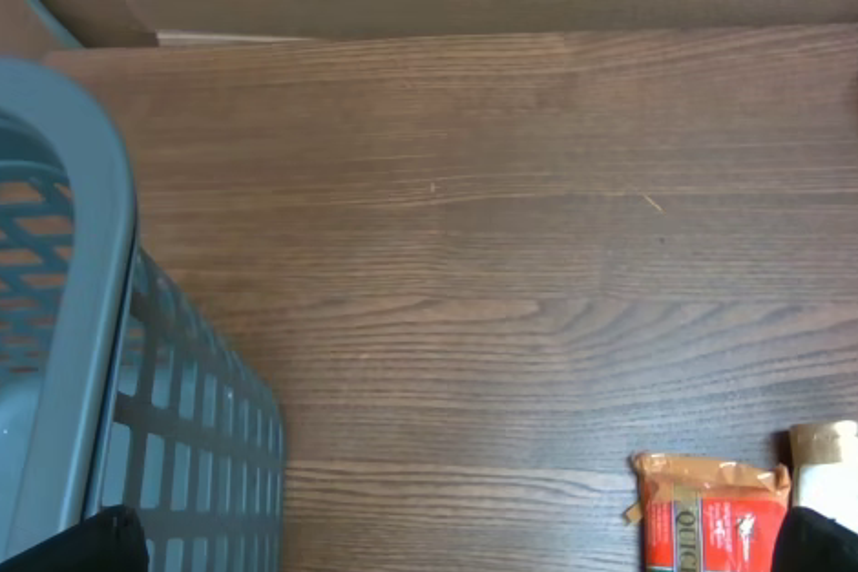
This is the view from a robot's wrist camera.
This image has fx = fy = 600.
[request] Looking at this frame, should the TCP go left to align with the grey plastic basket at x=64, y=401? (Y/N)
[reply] Y
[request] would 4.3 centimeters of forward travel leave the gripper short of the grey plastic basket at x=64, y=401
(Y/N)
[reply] Y
